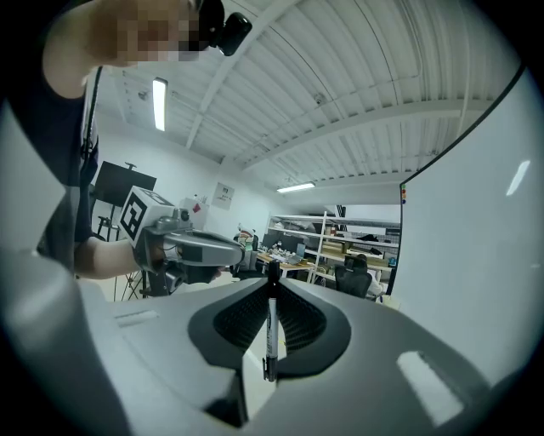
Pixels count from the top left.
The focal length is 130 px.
quick check: the spot at pixel <172, 160> or the spot at pixel <345, 198> closer to cam?
Answer:
the spot at pixel <172, 160>
What depth does the camera see the spot at pixel <276, 124> at?
Answer:
roughly 5.8 ft
distance from the spot at pixel <200, 227> to the spot at pixel <172, 160>?
Answer:
roughly 5.4 ft
